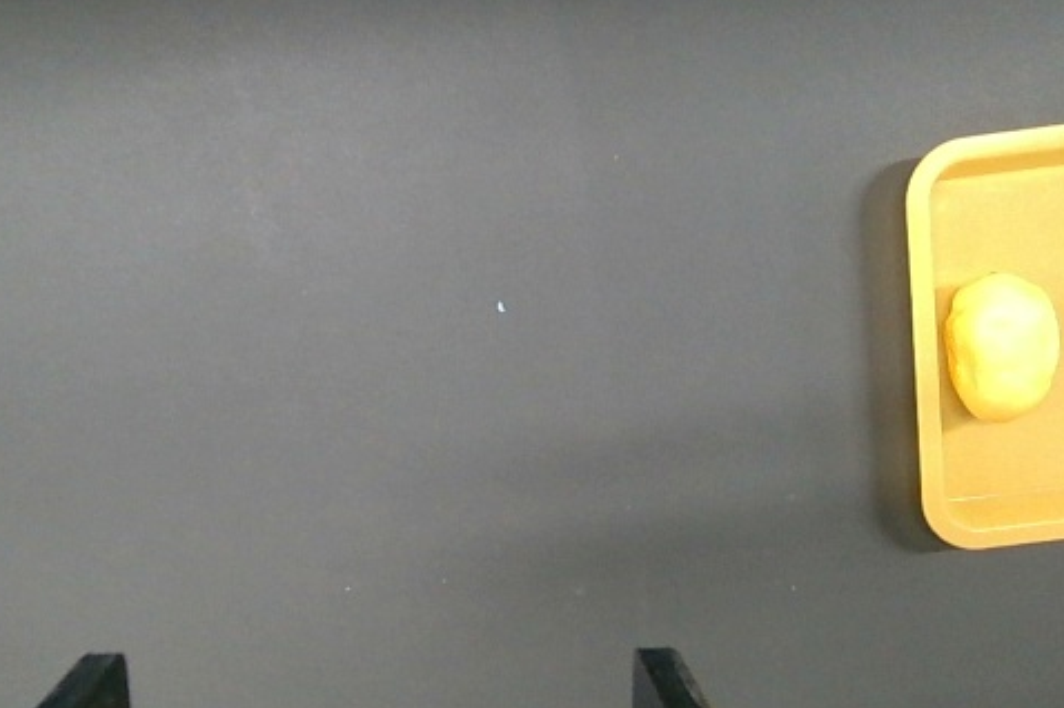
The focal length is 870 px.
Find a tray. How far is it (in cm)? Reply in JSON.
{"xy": [1042, 203], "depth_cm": 55.5}
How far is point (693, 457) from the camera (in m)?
0.59
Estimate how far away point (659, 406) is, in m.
0.58
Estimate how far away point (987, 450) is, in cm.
57.8
